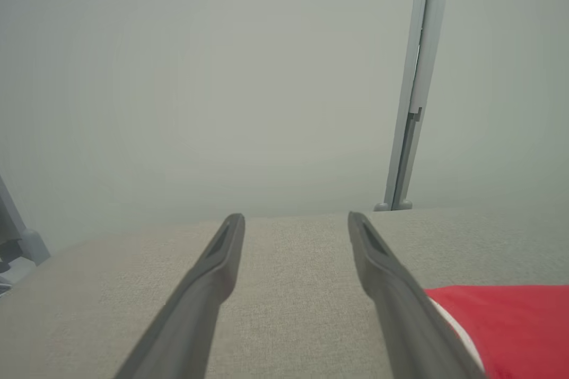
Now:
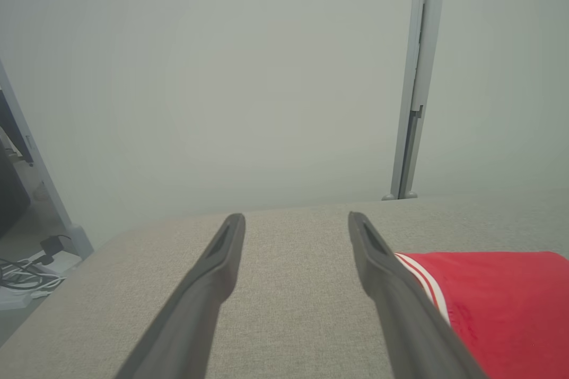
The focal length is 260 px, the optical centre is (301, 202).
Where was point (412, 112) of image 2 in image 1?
[410, 114]
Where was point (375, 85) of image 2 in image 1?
[371, 83]
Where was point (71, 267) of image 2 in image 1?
[26, 274]
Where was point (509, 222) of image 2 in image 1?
[526, 241]
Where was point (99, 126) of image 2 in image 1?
[56, 118]
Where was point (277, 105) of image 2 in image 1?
[262, 101]
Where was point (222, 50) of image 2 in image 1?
[202, 35]
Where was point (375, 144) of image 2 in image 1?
[370, 149]
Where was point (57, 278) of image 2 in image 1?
[10, 288]
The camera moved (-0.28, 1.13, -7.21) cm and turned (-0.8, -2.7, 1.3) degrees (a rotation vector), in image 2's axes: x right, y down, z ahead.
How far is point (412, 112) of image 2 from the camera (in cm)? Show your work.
In image 1: (410, 114)
Lens distortion: small
With the camera's turn undone = (410, 114) rotated by (0.8, 2.7, -1.3) degrees = (423, 105)
Shift in x = 423 - 412 = 11 px
Pixels from centre = 423 - 301 = 122 px
Depth = (focal length * move right - pixels from centre * move ahead) / shift = (260 * (-0.28) - 122 * (-7.21)) / 11 = (-72.8 - (-879.62)) / 11 = 806.82 / 11 = 73.3 cm
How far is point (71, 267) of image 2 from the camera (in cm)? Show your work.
In image 1: (26, 274)
Lens distortion: too large to triangulate
Estimated depth ≈ 90.1 cm
